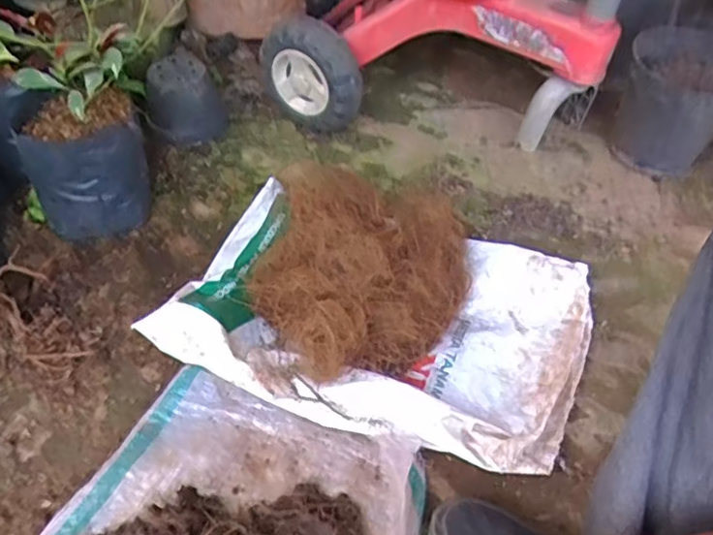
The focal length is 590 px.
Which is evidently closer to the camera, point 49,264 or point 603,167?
point 49,264

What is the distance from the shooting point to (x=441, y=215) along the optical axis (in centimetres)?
73.7

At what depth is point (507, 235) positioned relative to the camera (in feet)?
2.809

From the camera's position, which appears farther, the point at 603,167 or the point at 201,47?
the point at 201,47

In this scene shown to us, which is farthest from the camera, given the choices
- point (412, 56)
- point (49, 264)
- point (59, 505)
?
point (412, 56)

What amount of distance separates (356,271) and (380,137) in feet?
1.317

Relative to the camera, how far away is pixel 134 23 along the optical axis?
1083mm

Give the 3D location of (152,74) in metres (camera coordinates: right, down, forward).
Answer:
(-0.328, -0.310, 0.955)

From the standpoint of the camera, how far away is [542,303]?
2.474 feet

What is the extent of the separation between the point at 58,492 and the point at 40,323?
0.212 m

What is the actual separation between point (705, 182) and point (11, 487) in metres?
1.050

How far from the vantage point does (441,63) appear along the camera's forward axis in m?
1.113

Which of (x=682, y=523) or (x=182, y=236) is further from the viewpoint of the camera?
(x=182, y=236)

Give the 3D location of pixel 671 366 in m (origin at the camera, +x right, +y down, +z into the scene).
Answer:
(0.203, 0.064, 0.382)

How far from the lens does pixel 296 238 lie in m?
0.722

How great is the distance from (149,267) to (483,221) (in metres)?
0.476

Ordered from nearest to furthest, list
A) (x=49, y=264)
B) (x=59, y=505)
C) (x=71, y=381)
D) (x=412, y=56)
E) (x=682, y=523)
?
(x=682, y=523) → (x=59, y=505) → (x=71, y=381) → (x=49, y=264) → (x=412, y=56)

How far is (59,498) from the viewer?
0.592 metres

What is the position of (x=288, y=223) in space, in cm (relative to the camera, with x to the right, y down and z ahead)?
(-8.6, -5.5, 74.9)

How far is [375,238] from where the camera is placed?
70.6 cm

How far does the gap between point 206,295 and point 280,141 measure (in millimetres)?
371

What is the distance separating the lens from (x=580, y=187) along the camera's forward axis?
92.9 centimetres

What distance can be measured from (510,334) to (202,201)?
1.593 ft
